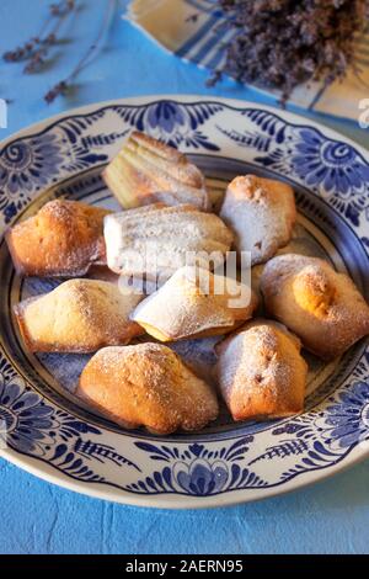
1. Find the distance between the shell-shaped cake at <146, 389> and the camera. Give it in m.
about 0.60 m
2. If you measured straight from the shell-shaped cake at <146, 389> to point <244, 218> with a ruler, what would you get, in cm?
about 15 cm
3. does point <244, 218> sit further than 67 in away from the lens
no
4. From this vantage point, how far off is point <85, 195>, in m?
about 0.74 m
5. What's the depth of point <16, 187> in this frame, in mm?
about 729 mm
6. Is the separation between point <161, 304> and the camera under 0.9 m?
yes
